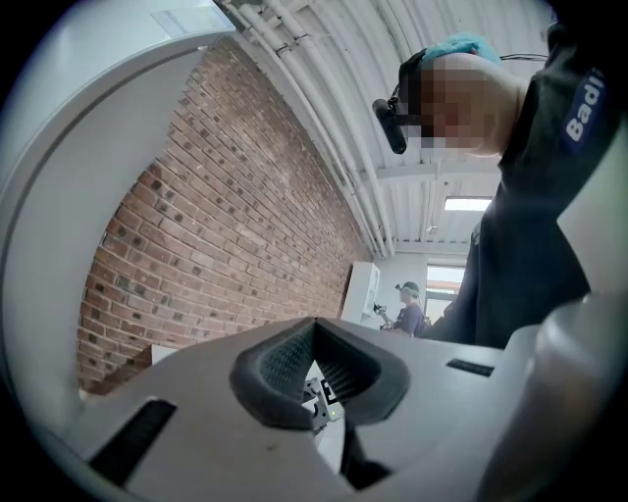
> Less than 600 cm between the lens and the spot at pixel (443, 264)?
yes
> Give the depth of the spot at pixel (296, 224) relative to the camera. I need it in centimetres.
108
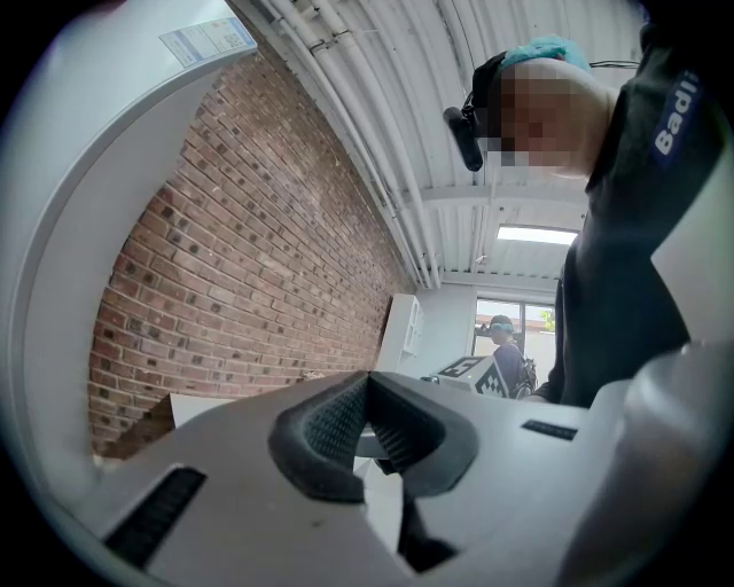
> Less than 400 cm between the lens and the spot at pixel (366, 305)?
yes
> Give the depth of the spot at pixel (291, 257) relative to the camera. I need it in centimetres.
85
